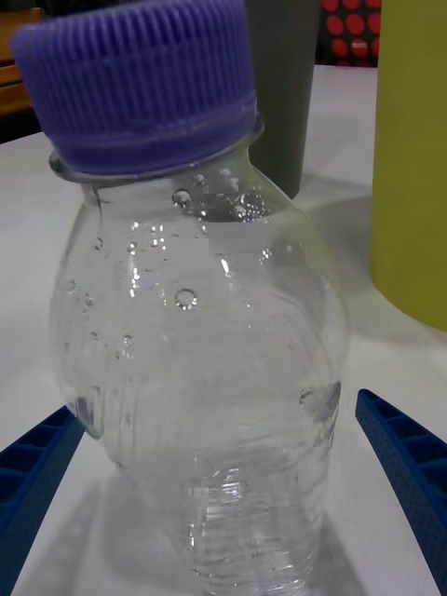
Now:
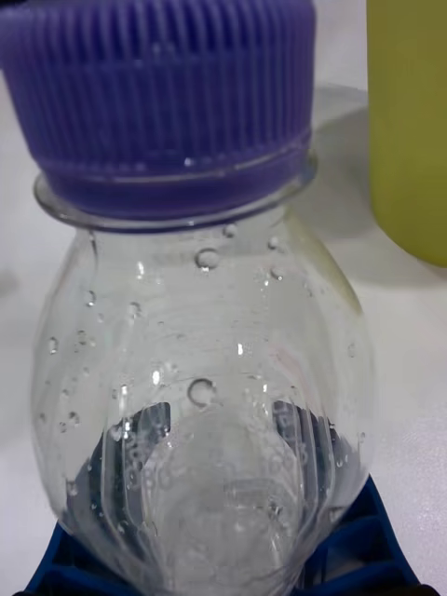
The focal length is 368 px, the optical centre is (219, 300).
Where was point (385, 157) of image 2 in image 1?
[389, 211]
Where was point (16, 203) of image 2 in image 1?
[18, 227]
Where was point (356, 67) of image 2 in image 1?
[361, 170]
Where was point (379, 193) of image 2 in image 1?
[380, 252]
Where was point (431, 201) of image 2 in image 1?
[435, 253]
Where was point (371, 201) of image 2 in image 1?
[370, 268]
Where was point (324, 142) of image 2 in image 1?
[328, 217]
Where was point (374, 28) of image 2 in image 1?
[388, 87]
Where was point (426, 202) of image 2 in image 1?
[429, 255]
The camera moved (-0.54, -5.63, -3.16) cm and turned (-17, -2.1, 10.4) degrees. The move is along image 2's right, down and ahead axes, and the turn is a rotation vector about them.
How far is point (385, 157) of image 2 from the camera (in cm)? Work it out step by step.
Same point in image 1: (389, 211)
Lens distortion: small
Without the rotation = (389, 211) rotated by (17, 2.1, -10.4) degrees = (399, 42)
Parallax in y = 42 - 157 = -115 px
Pixels from centre = 42 - 300 = -258 px
Depth = (focal length * move down - pixels from centre * move ahead) / parallax = (368 * (-5.63) - (-258) * (-3.16)) / (-115) = (-2071.84 - 815.28) / (-115) = -2887.12 / (-115) = 25.1 cm
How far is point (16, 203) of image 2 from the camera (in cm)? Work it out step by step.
Same point in image 1: (18, 227)
Lens distortion: small
Without the rotation = (18, 227) rotated by (17, 2.1, -10.4) degrees = (-3, 148)
Parallax in y = 148 - 203 = -55 px
Pixels from centre = 148 - 300 = -152 px
Depth = (focal length * move down - pixels from centre * move ahead) / parallax = (368 * (-5.63) - (-152) * (-3.16)) / (-55) = (-2071.84 - 480.32) / (-55) = -2552.16 / (-55) = 46.4 cm
